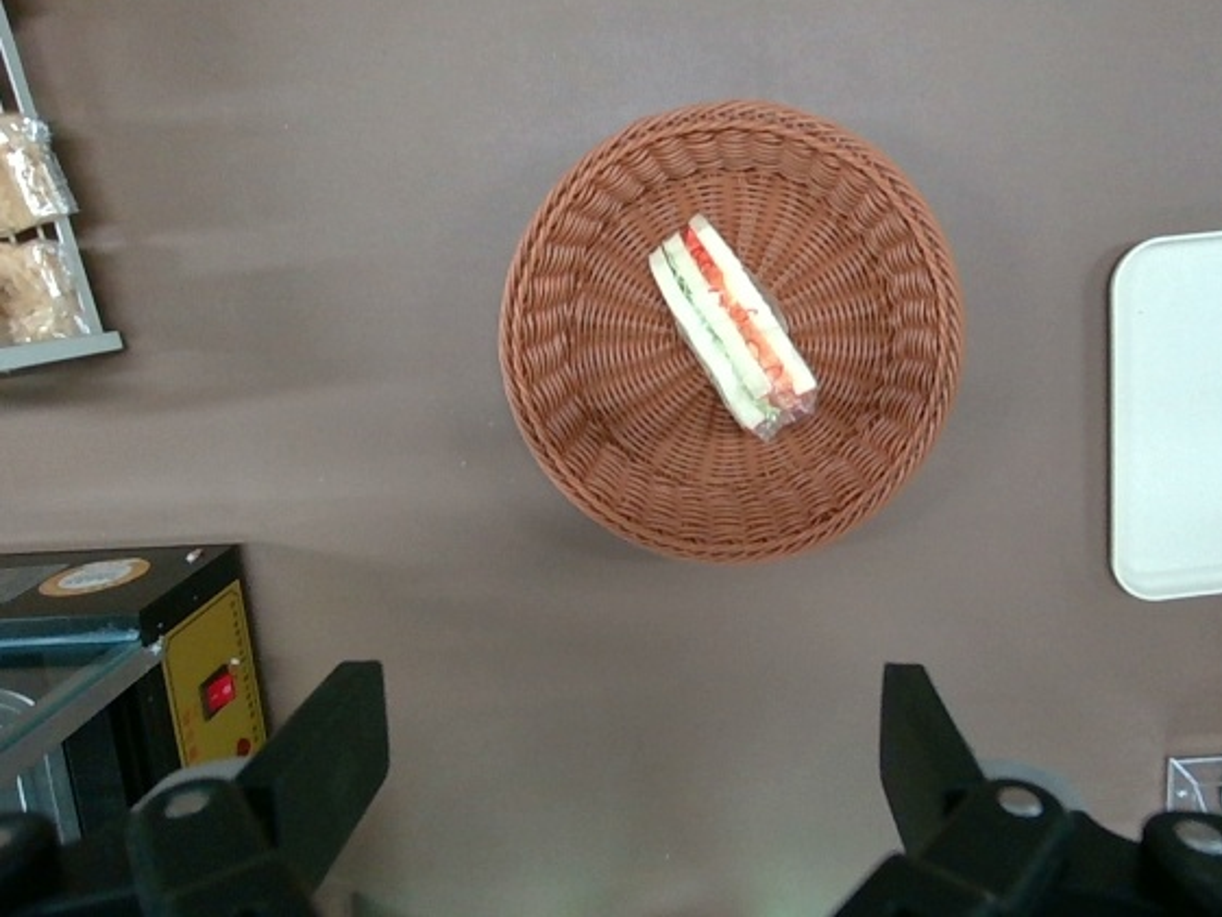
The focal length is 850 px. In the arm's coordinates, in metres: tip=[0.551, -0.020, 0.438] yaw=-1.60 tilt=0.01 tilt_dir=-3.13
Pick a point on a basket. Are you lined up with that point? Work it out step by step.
Basket: at (621, 417)
Where the gripper would land: (681, 374)
Error right in the image: about -0.042 m
Error up in the image: about -0.030 m
Image right, in the arm's axes = (cos(yaw), sin(yaw)) = (cos(-1.60), sin(-1.60)) = (-0.029, -1.000)
Image up, in the arm's axes = (-sin(yaw), cos(yaw)) = (1.000, -0.029)
Move = error right * image right + error up * image up = -0.042 * (-0.029, -1.000) + (-0.030) * (1.000, -0.029) = (-0.029, 0.043) m
Goal = tip + move = (0.551, -0.020) + (-0.029, 0.043) = (0.522, 0.023) m
Length of the move = sqrt((-0.029)^2 + 0.043^2) = 0.052 m
Lined up (within 0.02 m)? 0.052 >= 0.02, so no
